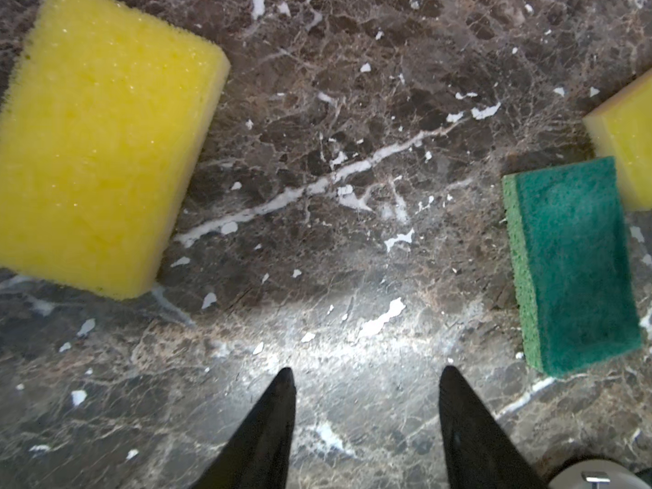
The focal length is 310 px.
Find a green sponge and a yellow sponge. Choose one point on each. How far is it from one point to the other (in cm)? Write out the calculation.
Green sponge: at (579, 316), depth ~ 18.7 cm
Yellow sponge: at (95, 139), depth ~ 13.1 cm
Gap across the image ~ 26.1 cm
Depth gap = 18.7 - 13.1 = 5.6 cm
Total distance = sqrt(gap across the image**2 + depth gap**2) = sqrt(26.1**2 + 5.6**2) = 26.7 cm
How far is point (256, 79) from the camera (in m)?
0.165
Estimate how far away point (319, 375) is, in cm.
17.2
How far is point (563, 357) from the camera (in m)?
0.184
